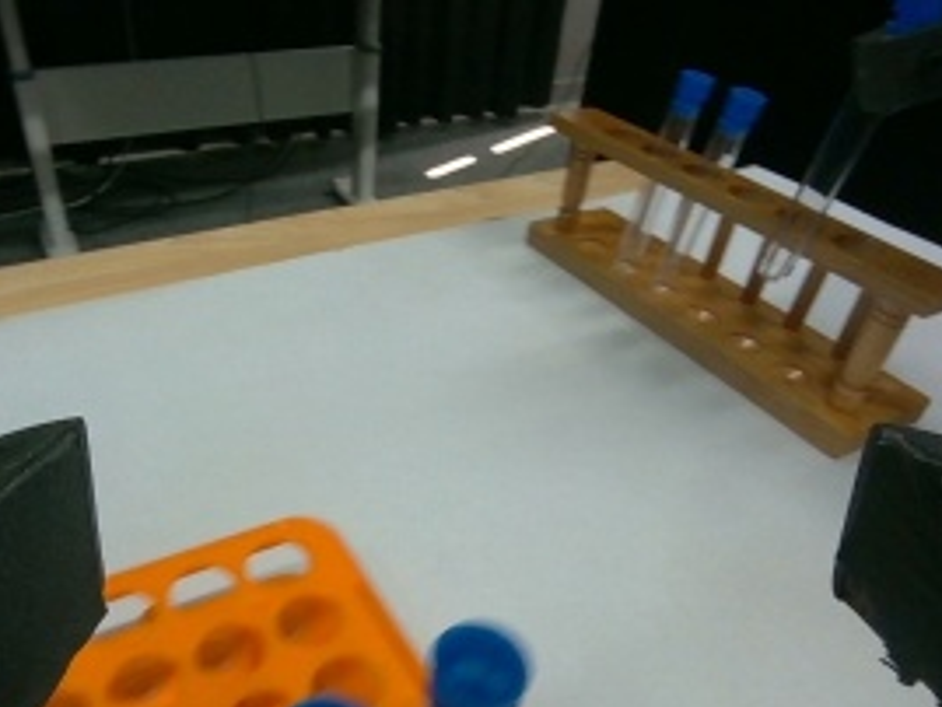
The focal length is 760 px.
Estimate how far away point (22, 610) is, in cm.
7.2
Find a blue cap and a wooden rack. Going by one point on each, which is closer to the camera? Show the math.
Blue cap: at (481, 670), depth ≈ 12.2 cm
Wooden rack: at (810, 376), depth ≈ 38.0 cm
Comparison: 12.2 < 38.0
Closer: blue cap
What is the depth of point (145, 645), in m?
0.197
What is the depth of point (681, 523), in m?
0.314
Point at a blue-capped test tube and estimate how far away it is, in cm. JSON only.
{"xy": [691, 89], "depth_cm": 39.0}
